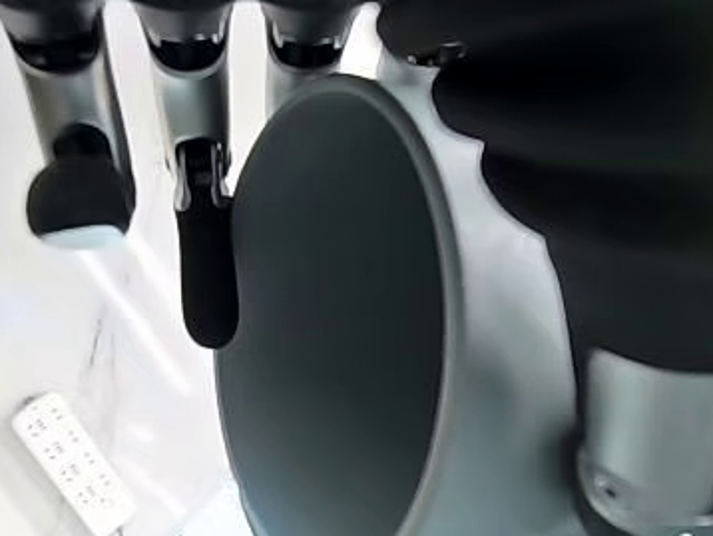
the depth at the surface at (506, 365) (inches)? Answer: 3.4 in
the depth at the surface at (608, 230) (inches)? Answer: 2.4 in
the depth at the surface at (518, 196) (inches)? Answer: 2.7 in
the depth at the surface at (379, 301) (inches)? Answer: 5.2 in
